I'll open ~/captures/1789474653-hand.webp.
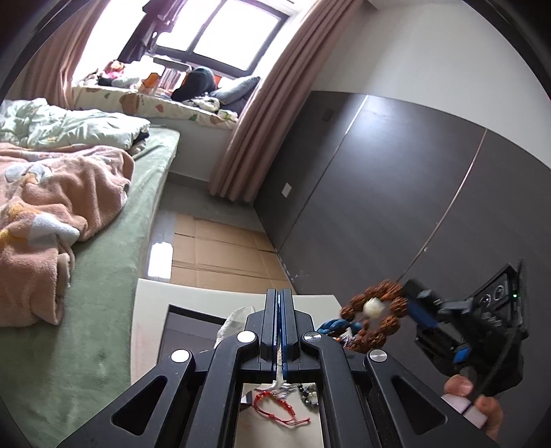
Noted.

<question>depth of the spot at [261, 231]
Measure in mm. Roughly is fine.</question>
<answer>1636 millimetres.</answer>
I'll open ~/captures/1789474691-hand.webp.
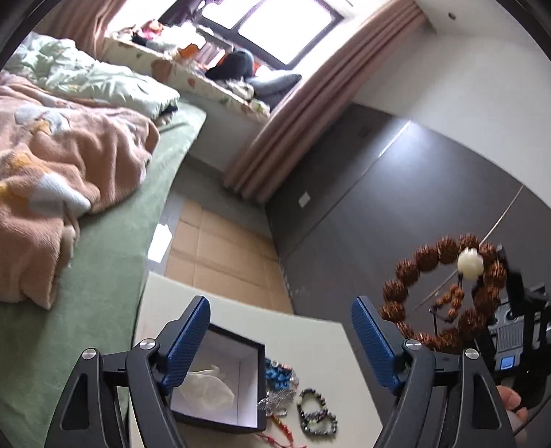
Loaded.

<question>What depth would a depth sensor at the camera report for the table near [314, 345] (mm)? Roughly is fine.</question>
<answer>385 millimetres.</answer>
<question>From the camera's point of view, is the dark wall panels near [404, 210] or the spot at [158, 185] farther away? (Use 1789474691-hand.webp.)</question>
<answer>The dark wall panels near [404, 210].</answer>
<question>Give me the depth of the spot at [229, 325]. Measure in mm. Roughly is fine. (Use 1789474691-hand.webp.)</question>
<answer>310 millimetres.</answer>
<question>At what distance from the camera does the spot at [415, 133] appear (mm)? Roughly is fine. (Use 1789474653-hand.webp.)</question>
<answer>696 millimetres.</answer>
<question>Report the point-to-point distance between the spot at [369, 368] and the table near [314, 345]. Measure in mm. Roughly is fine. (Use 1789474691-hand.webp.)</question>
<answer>496 millimetres.</answer>
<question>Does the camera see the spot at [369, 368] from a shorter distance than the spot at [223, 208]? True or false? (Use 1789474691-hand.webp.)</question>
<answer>True.</answer>
